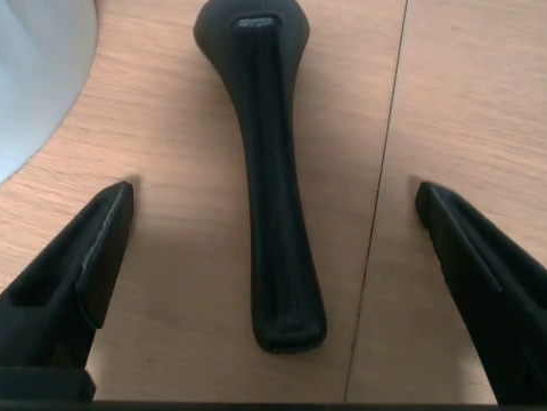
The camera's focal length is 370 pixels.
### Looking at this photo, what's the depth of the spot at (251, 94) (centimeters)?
Looks like 13.8 centimeters.

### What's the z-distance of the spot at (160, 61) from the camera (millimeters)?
Approximately 162 millimeters.

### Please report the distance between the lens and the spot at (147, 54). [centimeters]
That's 16.3 centimeters.

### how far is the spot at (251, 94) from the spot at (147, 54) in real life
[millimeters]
~61 millimeters

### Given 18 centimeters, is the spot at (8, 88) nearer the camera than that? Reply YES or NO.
YES

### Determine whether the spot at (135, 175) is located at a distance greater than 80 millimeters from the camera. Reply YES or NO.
YES

